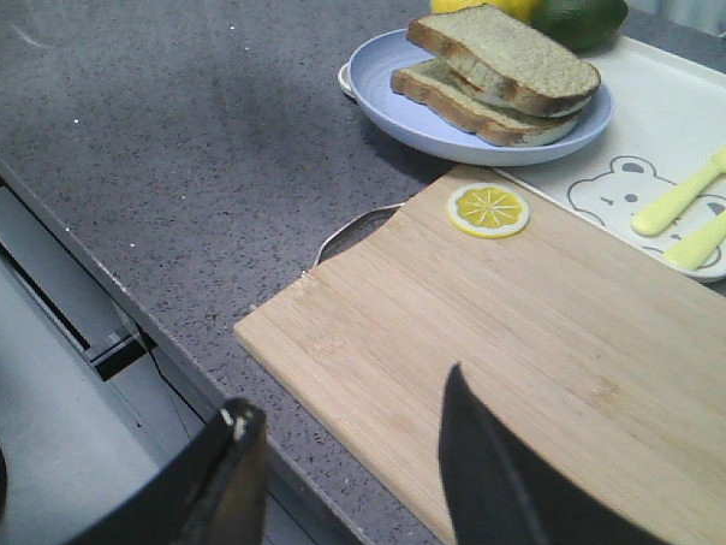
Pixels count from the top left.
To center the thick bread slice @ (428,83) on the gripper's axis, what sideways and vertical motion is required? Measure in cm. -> right by 7.1 cm / up by 4.6 cm
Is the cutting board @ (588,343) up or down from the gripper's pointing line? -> down
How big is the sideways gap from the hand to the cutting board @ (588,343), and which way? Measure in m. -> right by 0.145 m
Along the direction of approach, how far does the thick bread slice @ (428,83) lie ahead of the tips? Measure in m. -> approx. 0.433 m
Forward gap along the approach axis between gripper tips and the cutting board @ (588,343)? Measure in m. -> approx. 0.221 m
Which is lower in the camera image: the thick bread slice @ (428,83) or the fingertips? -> the fingertips
